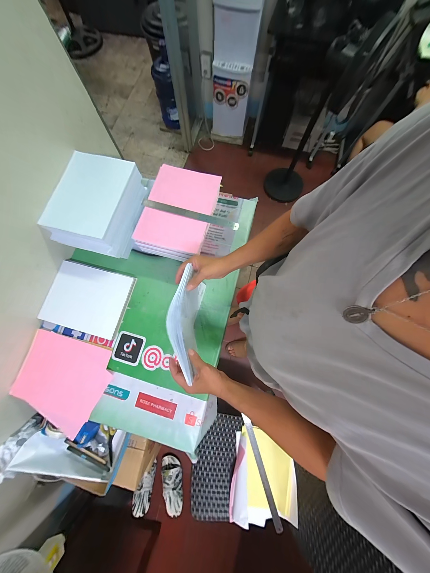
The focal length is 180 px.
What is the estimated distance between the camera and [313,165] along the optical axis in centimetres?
156.5

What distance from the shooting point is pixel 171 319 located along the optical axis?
40.5 cm

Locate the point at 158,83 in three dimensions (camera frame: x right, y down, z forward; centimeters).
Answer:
(-41.8, -150.0, 133.6)

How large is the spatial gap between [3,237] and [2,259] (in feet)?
0.207

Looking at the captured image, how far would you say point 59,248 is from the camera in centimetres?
63.6

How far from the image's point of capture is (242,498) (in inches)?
28.12

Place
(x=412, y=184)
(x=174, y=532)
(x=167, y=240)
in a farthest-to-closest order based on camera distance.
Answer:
1. (x=174, y=532)
2. (x=167, y=240)
3. (x=412, y=184)

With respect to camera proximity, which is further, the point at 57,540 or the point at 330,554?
the point at 57,540

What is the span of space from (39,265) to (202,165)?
170.9cm

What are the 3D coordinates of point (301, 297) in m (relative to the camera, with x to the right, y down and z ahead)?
(0.117, 0.015, 0.246)

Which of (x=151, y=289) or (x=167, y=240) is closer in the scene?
(x=167, y=240)

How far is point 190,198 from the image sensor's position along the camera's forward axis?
0.641 m

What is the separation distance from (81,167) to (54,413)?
781mm

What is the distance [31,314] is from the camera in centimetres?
59.6

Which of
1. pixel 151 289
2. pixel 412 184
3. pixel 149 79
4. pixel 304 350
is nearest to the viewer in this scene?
pixel 412 184

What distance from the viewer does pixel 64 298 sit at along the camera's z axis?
0.621 metres

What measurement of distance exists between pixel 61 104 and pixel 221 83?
4.105 ft

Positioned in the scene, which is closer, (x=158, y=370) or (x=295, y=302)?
(x=295, y=302)

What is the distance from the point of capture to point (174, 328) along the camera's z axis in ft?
1.320

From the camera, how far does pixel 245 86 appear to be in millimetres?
1225

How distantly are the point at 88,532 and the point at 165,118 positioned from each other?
2.796 m

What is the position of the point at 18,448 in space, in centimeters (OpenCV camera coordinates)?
(-64.0, 53.1, 59.2)

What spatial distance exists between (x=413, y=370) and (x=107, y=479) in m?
0.932
